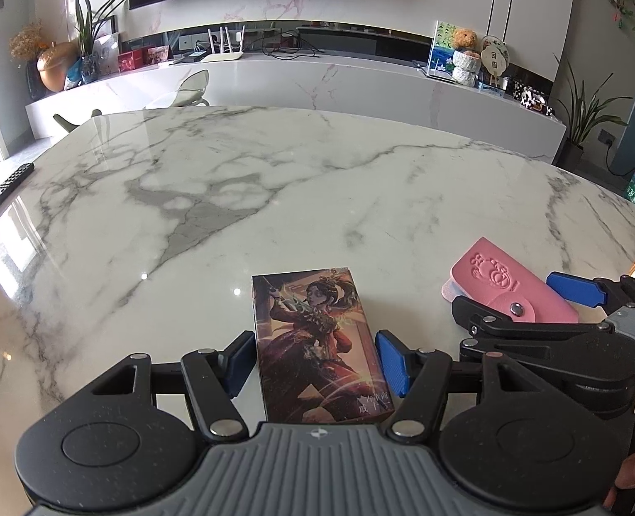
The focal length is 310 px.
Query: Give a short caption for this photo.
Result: Gripper reaching for an illustrated box
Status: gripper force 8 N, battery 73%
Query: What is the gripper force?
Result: 8 N
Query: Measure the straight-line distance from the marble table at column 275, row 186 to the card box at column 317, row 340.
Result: Roughly 17.5 centimetres.
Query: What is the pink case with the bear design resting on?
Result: The table
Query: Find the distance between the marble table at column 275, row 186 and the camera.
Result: Roughly 27.5 centimetres.
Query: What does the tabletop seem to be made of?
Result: It seems to be made of white marble with grey veins.
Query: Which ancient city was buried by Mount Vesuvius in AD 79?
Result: Pompeii was buried by the eruption of Mount Vesuvius in AD 79.
